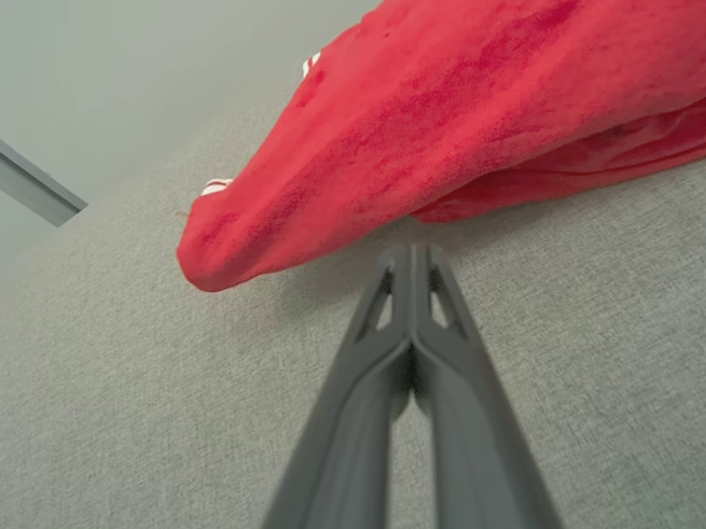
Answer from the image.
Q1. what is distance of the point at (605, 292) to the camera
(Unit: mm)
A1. 157 mm

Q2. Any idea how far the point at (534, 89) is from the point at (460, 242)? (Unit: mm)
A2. 64 mm

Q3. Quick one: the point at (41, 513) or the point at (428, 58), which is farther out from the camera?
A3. the point at (41, 513)

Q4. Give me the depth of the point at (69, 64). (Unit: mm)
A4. 700 mm

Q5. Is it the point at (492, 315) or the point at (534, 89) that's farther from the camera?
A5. the point at (492, 315)

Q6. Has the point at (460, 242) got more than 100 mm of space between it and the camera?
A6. yep

